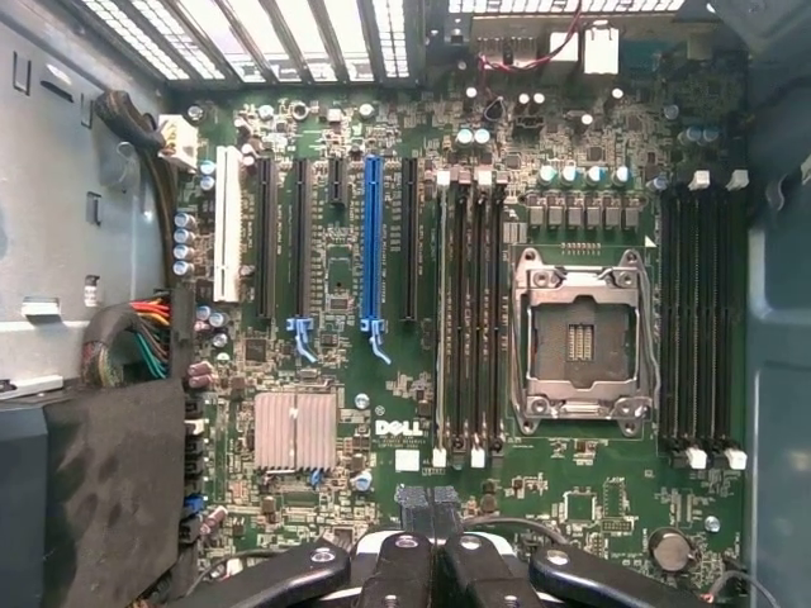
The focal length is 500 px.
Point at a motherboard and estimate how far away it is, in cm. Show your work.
Position in the image: (318, 166)
Endpoints: (198, 313), (741, 317)
Span in pixels = √((741 − 198)² + (317 − 313)²) = 543 px
Real span ≈ 30.3 cm
Depth = focal length × real span ÷ span in pixels = 500 × 30.3 ÷ 543 = 27.9 cm
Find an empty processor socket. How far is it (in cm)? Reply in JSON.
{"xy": [583, 335], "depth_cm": 27.7}
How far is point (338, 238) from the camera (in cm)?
28.5
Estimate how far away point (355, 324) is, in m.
0.284
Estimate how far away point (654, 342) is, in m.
0.276
